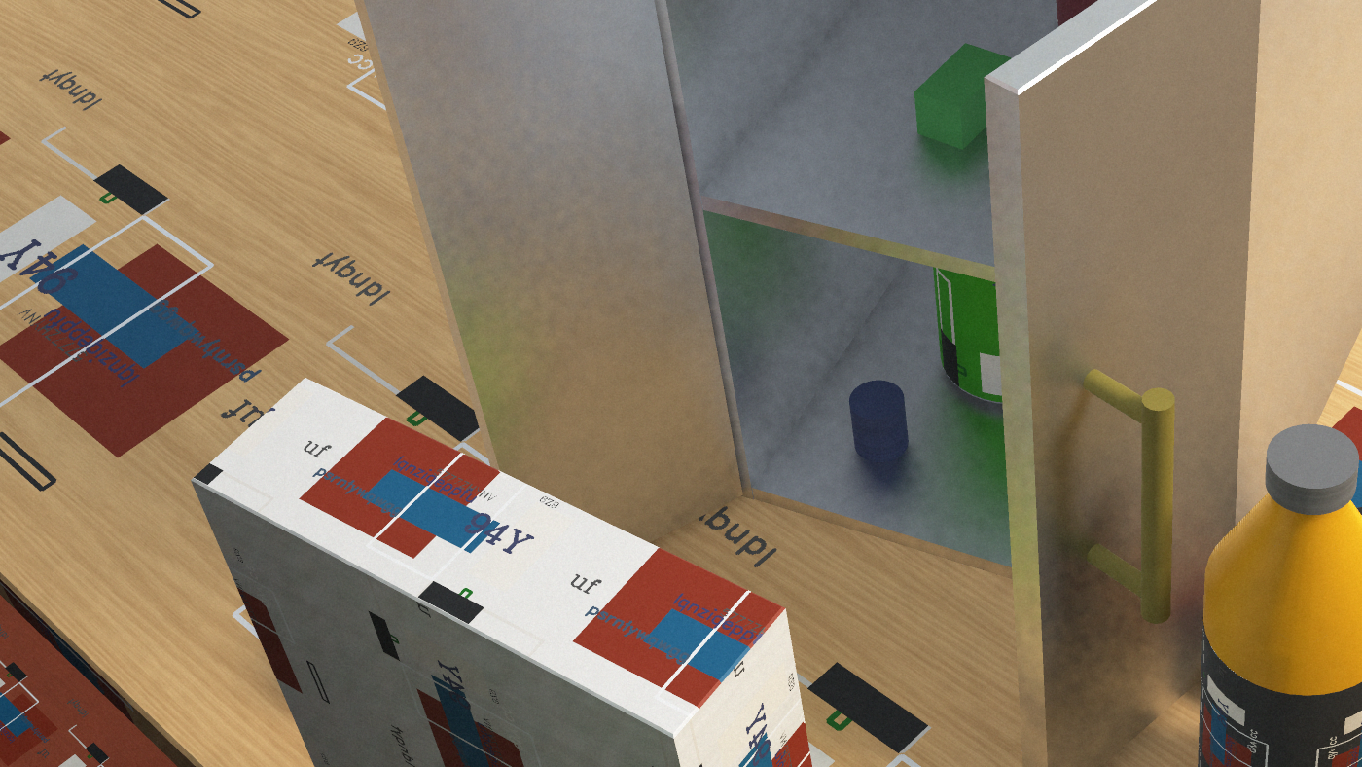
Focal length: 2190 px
distance camera the cylinder at (878, 420) 102.8 centimeters
distance camera the block at (956, 96) 91.0 centimeters
distance camera the point at (222, 277) 123.3 centimeters
distance camera the point at (1041, 686) 84.4 centimeters
